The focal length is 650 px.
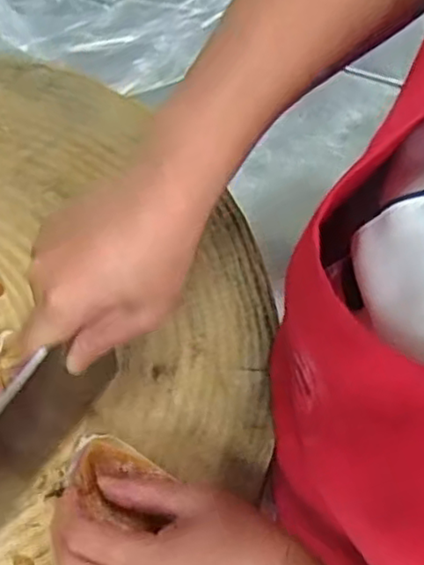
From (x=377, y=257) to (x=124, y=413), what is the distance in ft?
0.839

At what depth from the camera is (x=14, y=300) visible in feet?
1.484

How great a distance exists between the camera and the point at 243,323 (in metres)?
0.455

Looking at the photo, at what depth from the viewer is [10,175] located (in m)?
0.490

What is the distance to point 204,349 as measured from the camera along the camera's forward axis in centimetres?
44.6

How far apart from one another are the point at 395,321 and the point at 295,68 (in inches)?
6.28

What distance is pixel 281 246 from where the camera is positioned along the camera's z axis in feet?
1.930

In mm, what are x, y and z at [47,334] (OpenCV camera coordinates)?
(-83, 27, 322)

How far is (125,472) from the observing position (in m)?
0.390

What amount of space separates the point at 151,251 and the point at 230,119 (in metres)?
0.070

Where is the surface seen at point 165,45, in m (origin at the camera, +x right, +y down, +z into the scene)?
(-0.039, -0.180, 0.546)

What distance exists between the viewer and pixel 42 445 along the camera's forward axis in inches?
16.11

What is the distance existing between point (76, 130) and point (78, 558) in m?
0.318

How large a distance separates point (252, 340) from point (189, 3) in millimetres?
270

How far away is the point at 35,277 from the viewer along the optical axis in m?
0.333

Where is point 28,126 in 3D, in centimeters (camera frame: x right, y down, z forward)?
(-13.9, -11.4, 50.2)

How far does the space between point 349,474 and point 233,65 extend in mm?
194

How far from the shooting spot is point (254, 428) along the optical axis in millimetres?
428
